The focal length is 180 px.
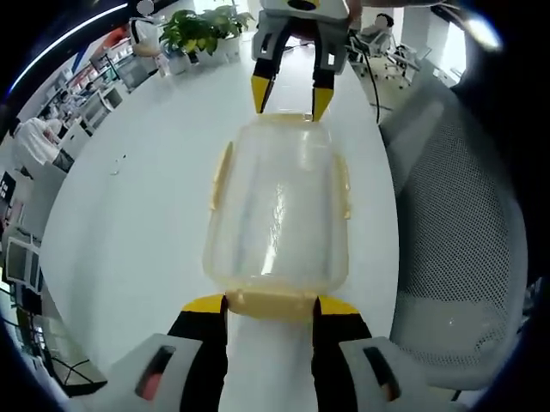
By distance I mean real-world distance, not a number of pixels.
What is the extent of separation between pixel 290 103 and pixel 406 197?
307mm

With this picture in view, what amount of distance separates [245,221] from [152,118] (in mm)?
513

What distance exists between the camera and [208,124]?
0.346m

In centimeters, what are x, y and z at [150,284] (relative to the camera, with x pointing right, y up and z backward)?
(-17.9, -10.7, -20.7)

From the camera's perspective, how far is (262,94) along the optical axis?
173 mm

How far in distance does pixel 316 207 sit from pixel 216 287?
0.501 ft

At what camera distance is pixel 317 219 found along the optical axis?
0.628ft

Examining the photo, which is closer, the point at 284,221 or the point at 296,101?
the point at 284,221

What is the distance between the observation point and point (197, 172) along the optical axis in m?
0.285

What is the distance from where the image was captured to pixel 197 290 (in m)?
0.202

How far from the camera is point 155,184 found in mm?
287

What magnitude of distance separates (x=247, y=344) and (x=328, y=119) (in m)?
0.395

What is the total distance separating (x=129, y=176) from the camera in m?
0.312

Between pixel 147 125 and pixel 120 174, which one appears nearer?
pixel 120 174

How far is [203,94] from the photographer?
0.428 metres

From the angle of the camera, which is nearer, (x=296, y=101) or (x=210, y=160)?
(x=210, y=160)

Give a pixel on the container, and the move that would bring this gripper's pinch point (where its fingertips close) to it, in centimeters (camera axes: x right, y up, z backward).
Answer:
(279,210), offset (1.0, 5.2, -7.0)

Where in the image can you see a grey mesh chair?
[455, 241]

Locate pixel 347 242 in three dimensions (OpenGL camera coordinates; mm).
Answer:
(93, -38, -213)

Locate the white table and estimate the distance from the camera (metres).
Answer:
[137, 207], 0.270 metres
